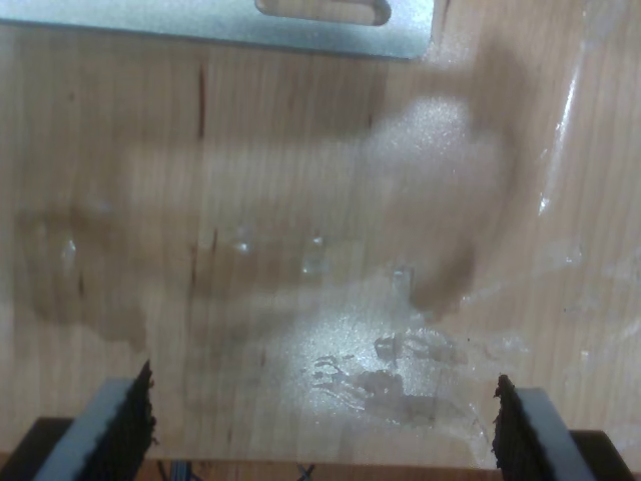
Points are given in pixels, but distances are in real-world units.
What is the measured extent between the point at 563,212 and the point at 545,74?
0.04 meters

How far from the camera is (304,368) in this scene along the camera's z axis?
166mm

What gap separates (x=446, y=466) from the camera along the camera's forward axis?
0.582 feet

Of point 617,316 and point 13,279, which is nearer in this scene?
point 13,279

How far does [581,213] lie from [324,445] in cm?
9.5

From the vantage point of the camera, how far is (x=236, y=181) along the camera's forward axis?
151 mm

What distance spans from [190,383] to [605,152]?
0.410ft

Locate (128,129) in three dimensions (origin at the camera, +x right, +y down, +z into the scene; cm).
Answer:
(-4.7, -2.6, 14.6)

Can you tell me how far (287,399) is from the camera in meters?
0.17

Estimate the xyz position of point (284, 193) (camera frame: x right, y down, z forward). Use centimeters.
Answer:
(-1.1, -1.1, 15.4)

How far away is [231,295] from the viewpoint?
0.16 meters

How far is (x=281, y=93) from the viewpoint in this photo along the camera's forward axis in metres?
0.15

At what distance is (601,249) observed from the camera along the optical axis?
6.60 inches

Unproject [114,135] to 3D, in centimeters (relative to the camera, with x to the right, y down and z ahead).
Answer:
(-5.1, -2.4, 14.5)

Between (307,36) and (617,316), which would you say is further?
(617,316)

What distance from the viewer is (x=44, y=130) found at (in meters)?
0.14

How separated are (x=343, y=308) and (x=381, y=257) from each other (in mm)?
17

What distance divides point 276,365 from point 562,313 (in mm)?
80

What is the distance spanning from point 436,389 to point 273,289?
55 millimetres

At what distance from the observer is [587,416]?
0.589ft

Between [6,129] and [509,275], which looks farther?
[509,275]
